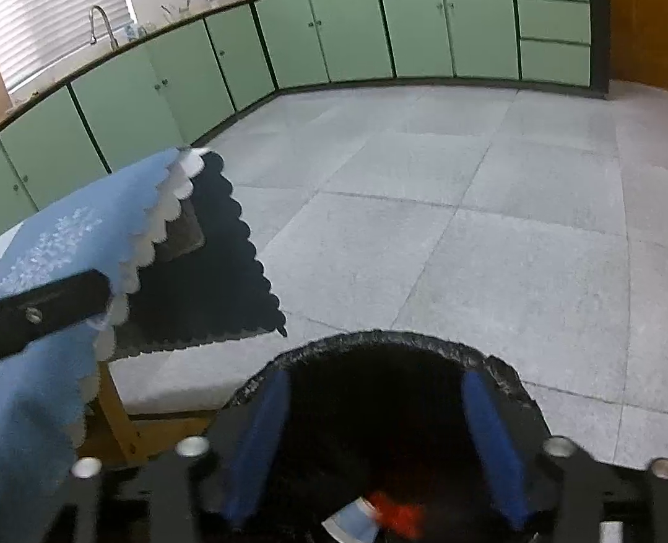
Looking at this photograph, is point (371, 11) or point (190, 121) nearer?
point (371, 11)

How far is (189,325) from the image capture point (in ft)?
2.11

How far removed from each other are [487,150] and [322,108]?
3.612 ft

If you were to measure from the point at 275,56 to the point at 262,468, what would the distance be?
8.838 feet

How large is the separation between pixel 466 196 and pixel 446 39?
1.18 metres

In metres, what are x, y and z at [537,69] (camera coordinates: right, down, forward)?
(0.980, -1.021, 1.495)

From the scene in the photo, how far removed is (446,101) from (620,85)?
1102 mm

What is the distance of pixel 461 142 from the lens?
50.99 inches

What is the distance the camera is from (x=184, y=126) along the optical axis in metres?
1.95

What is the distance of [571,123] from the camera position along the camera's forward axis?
125.4 centimetres

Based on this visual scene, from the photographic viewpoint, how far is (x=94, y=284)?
0.433 feet

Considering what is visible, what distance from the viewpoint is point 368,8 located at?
1.74 metres

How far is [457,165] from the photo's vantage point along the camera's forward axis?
1182 mm

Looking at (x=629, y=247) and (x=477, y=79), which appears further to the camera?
(x=477, y=79)

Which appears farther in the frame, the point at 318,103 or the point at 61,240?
the point at 318,103

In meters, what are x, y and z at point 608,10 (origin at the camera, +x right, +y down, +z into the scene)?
(1.193, -1.213, 1.065)

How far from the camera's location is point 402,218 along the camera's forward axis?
1043 millimetres
